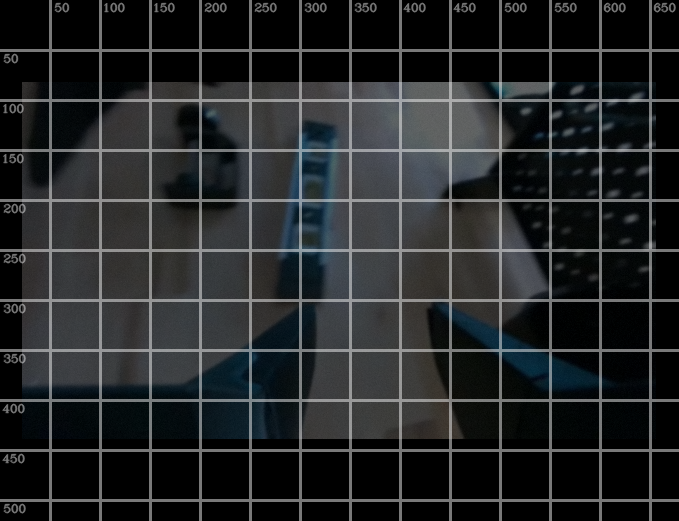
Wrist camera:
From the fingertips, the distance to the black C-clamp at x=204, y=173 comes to 25 cm.
